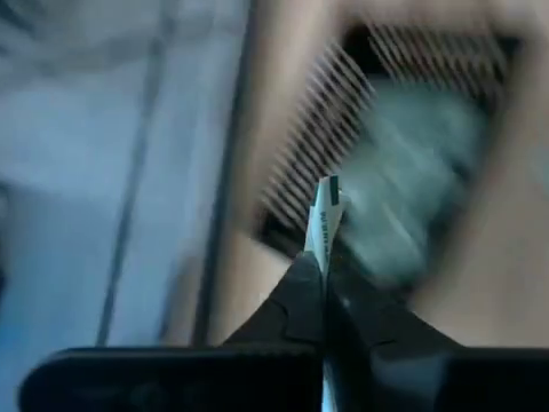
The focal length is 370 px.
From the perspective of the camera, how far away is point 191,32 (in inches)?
73.51

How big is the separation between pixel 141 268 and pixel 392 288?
1.635m

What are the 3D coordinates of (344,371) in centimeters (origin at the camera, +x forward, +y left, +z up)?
(7.8, -1.5, -3.5)

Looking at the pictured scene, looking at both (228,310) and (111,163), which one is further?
(111,163)

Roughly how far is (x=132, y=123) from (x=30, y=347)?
52.33 inches

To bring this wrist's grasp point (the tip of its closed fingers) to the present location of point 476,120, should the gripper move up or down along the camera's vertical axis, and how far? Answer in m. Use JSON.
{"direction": "up", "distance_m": 0.070}

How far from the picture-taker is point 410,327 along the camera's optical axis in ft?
0.209

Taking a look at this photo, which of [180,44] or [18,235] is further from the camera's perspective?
[18,235]

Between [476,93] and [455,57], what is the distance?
0.024 metres

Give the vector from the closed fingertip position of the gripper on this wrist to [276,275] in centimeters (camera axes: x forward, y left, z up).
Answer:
(16.2, 1.3, -3.1)

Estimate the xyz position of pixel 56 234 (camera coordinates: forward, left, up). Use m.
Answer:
(2.136, 1.231, -0.160)

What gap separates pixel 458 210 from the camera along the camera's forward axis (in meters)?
0.212

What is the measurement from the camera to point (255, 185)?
0.981ft

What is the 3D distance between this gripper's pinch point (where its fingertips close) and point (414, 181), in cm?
12.9

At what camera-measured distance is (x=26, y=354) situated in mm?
2027

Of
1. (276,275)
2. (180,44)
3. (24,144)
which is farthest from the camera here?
(24,144)

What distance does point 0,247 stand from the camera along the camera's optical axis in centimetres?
245.0

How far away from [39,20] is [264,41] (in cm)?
337.6

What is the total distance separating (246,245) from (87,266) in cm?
189.1

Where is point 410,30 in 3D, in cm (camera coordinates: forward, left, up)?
(21.7, -8.1, 10.4)

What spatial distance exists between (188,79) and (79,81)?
3.330ft

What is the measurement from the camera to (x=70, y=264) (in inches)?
78.62

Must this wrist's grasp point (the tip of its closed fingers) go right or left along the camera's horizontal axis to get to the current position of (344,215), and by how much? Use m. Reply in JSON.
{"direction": "right", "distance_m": 0.027}

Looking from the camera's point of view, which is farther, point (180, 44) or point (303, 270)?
point (180, 44)

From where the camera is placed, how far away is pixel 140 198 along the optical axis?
5.893ft

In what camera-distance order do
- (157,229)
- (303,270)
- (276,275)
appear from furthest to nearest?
(157,229)
(276,275)
(303,270)

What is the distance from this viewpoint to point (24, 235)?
91.75 inches
